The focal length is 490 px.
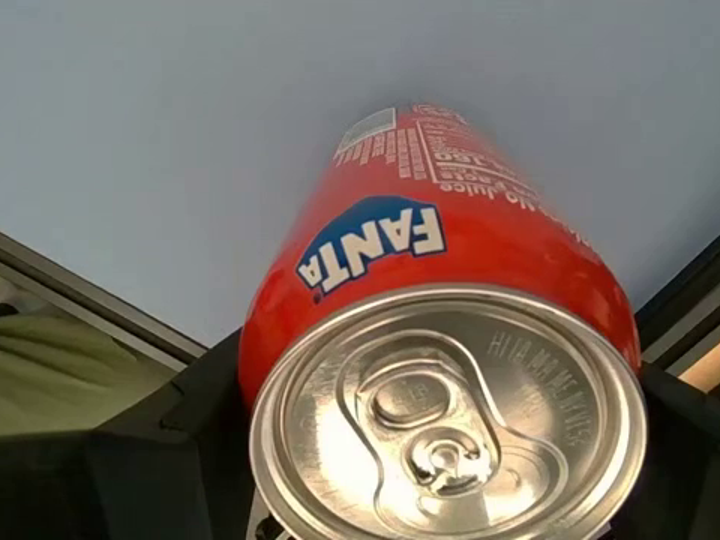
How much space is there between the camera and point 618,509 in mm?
72

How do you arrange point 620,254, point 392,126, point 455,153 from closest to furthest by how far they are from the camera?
point 455,153
point 392,126
point 620,254

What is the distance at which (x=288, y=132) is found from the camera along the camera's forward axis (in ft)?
0.58

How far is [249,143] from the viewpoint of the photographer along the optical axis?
18.2 centimetres

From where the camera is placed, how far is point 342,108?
0.17 meters

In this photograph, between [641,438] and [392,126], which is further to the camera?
[392,126]

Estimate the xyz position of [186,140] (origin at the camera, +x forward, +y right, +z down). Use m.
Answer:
(0.185, -0.065, -0.049)

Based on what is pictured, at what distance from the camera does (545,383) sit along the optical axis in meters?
0.07

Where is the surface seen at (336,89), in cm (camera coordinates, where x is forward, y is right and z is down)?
(16.9, -0.8, -6.3)

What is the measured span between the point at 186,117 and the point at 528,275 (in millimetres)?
157

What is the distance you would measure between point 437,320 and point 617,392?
27 mm

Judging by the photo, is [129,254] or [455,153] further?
[129,254]

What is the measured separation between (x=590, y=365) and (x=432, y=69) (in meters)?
0.13

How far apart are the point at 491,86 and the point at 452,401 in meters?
0.13

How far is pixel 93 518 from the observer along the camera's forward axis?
44 millimetres

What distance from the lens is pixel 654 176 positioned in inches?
6.53

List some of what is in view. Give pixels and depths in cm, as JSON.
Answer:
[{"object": "upright red Fanta can", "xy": [440, 360], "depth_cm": 6.5}]

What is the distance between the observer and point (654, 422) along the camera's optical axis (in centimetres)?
7.0
